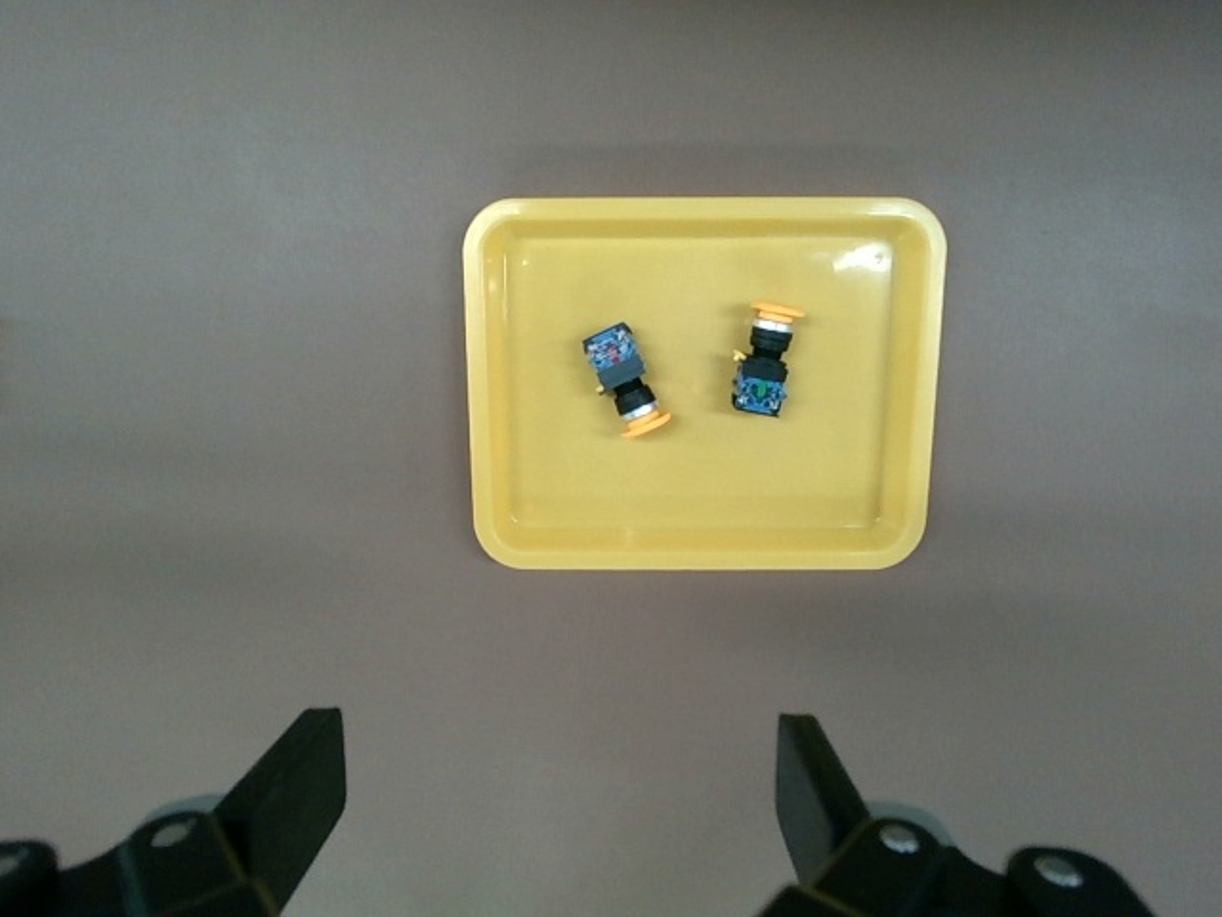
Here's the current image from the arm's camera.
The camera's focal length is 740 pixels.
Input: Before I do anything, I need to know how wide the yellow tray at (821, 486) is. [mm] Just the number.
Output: 329
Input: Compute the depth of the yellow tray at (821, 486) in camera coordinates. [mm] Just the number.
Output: 561
